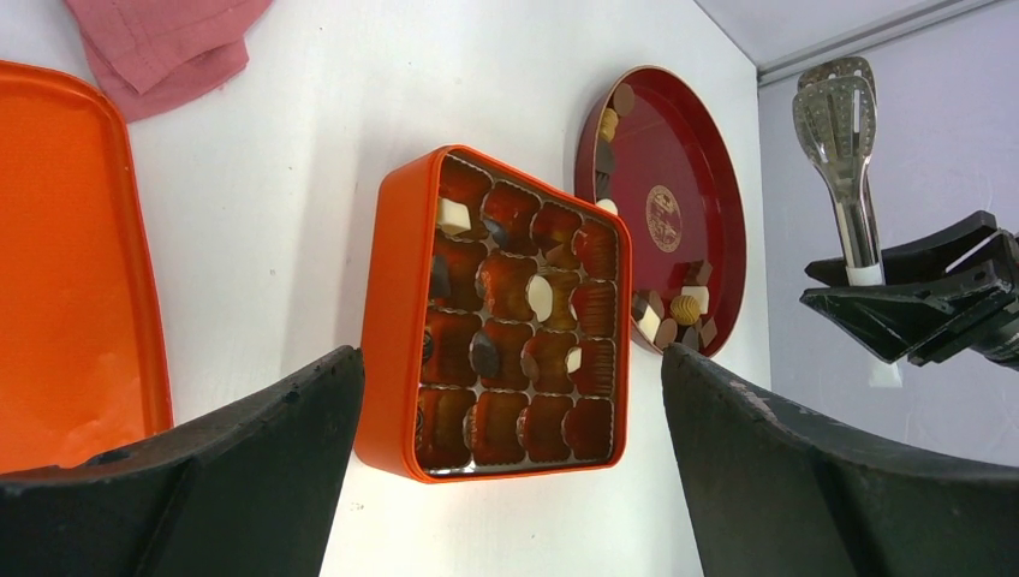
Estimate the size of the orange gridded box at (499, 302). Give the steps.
Physical size ≈ 18.3 cm
Edges: (488, 477), (508, 167)
Size in the image = √((508 − 488)² + (477 − 167)²) = 311 px
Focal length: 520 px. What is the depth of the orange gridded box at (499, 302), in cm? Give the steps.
Distance = focal length × physical size / size in the image = 520 × 18.3 / 311 = 30.6 cm
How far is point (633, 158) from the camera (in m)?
0.517
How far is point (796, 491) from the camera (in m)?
0.078
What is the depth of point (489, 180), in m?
0.317
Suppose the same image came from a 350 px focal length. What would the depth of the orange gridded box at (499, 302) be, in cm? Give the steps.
Distance = focal length × physical size / size in the image = 350 × 18.3 / 311 = 20.6 cm
